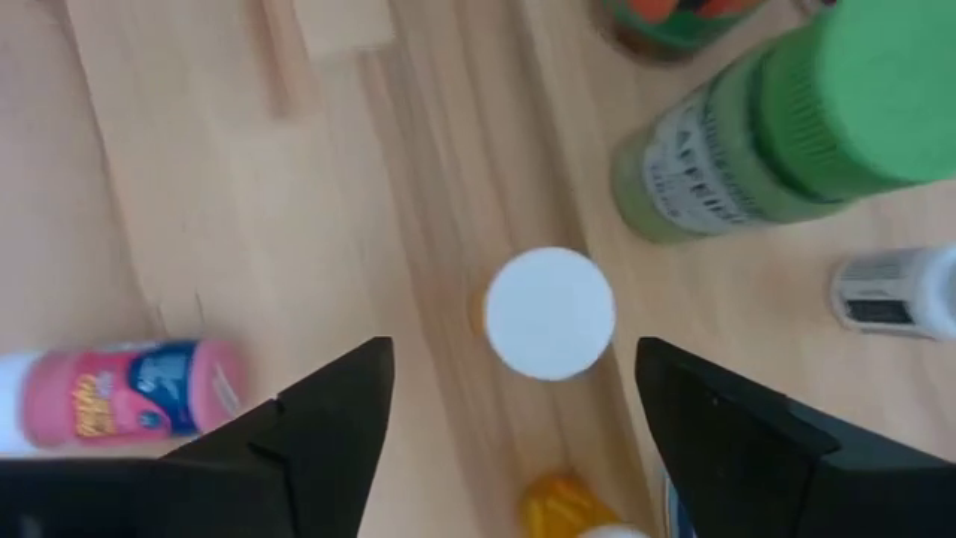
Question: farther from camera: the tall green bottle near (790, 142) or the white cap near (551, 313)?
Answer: The white cap

